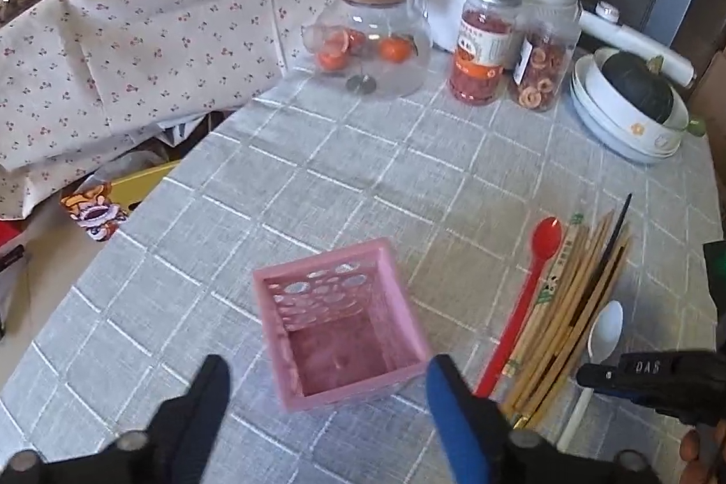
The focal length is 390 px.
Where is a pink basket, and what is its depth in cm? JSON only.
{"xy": [344, 334], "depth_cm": 28.4}
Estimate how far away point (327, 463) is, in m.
0.24
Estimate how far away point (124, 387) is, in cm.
27.2
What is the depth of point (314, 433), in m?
0.26
